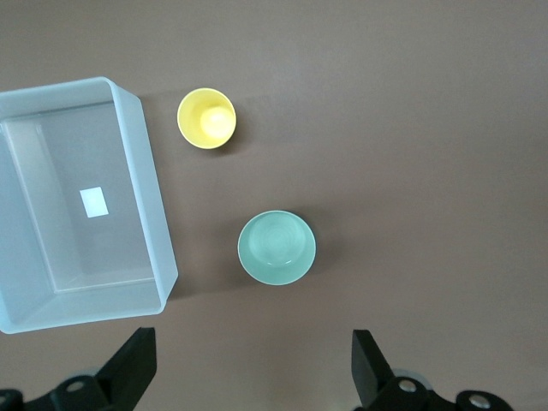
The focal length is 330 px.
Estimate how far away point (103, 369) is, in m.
0.116
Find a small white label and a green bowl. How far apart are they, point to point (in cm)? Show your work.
Small white label: at (92, 196), depth ≈ 53.6 cm
Green bowl: at (276, 243), depth ≈ 55.3 cm
Gap in the image plane ≈ 31.1 cm
Depth gap = 55.3 - 53.6 = 1.7 cm
Straight-line distance = √(gap in the image plane² + depth gap²) = √(31.1² + 1.7²) = 31.1 cm
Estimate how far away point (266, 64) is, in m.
0.493
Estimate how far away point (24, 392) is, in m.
0.614
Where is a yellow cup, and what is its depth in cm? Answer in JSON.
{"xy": [206, 115], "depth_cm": 50.4}
